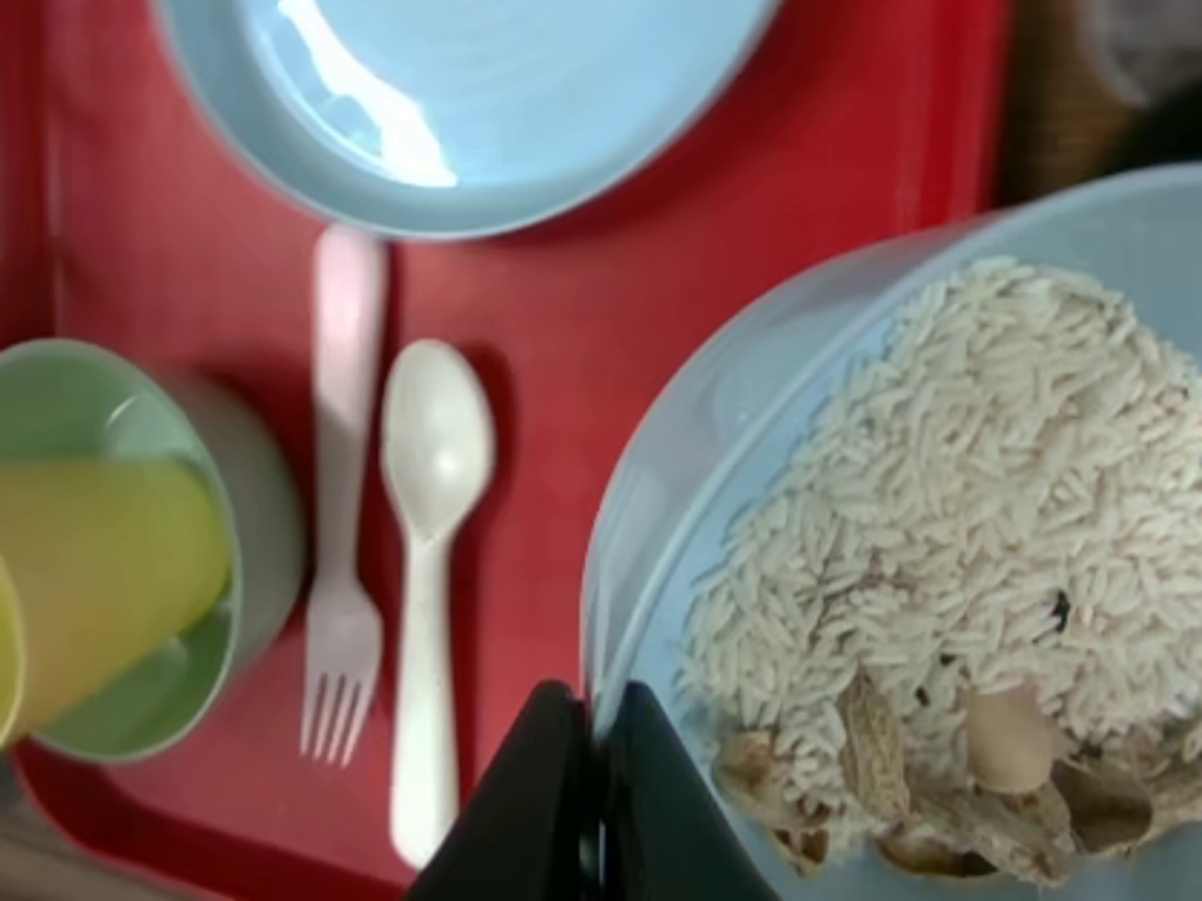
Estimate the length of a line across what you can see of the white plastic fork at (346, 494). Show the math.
Physical size ≈ 16.4 cm
Edges: (339, 764), (354, 231)
Apparent size = √((354 - 339)² + (764 - 231)²) = 533 px
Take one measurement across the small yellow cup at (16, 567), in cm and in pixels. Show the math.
Physical size ≈ 6.5 cm
Edges: (12, 466), (23, 733)
Apparent size = √((23 - 12)² + (733 - 466)²) = 267 px
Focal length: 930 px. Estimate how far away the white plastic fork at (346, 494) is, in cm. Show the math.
Depth = focal length × physical size / apparent size = 930 × 16.4 / 533 = 28.6 cm
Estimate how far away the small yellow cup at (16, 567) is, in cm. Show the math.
Depth = focal length × physical size / apparent size = 930 × 6.5 / 267 = 22.6 cm
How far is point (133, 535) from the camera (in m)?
0.251
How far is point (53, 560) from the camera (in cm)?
22.3
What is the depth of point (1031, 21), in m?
0.205
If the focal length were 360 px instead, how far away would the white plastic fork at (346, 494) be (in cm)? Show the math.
Depth = focal length × physical size / apparent size = 360 × 16.4 / 533 = 11.1 cm
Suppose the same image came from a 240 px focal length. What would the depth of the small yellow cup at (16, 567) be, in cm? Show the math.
Depth = focal length × physical size / apparent size = 240 × 6.5 / 267 = 5.8 cm
